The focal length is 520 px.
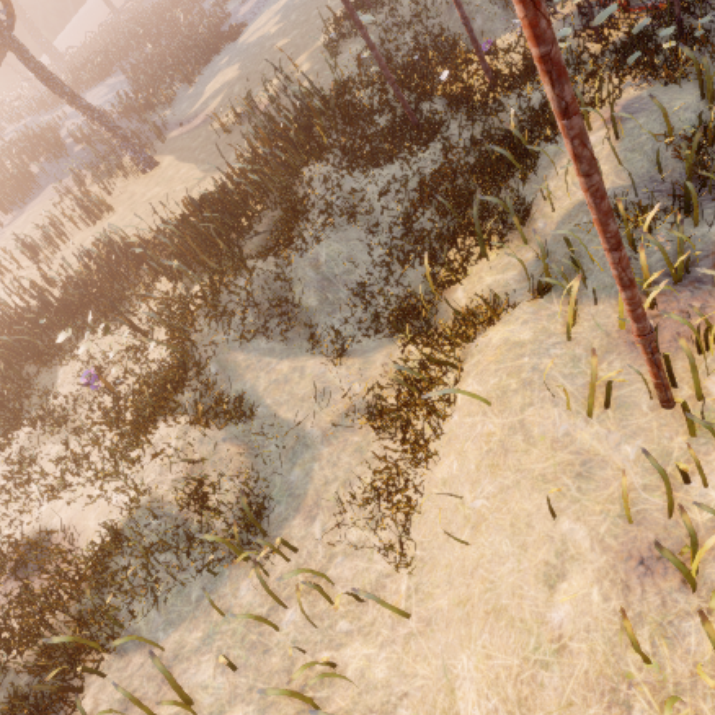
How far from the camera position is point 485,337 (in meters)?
8.18

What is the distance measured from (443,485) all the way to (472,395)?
56.6 inches

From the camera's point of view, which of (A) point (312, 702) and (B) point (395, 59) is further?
(B) point (395, 59)

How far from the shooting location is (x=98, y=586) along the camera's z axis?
817 cm

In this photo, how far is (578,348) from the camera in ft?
24.1

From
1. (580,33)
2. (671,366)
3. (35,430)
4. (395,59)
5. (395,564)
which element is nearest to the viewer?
(671,366)

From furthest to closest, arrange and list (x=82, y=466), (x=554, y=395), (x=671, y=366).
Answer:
(x=82, y=466) > (x=554, y=395) > (x=671, y=366)

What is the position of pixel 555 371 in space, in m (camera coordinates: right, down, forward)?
(2.73, 0.19, 7.14)

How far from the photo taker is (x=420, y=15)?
54.8 feet

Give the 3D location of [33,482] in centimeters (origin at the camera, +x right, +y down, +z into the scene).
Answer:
(-717, 277, 1168)

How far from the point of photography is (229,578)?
8296mm

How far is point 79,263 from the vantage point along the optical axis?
1762cm

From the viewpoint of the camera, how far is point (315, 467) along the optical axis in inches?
358

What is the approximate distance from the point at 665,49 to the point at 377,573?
432 inches

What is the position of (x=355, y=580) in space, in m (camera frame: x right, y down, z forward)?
(-0.03, 3.25, 7.60)

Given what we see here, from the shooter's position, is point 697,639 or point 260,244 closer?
point 697,639

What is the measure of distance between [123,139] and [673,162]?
2041 centimetres

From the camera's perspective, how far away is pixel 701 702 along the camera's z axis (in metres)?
4.31

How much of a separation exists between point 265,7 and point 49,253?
66.2 ft

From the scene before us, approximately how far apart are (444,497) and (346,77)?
13346 millimetres

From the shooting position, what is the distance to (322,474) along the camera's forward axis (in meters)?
9.00

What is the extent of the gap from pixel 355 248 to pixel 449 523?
272 inches

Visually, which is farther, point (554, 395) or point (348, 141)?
point (348, 141)
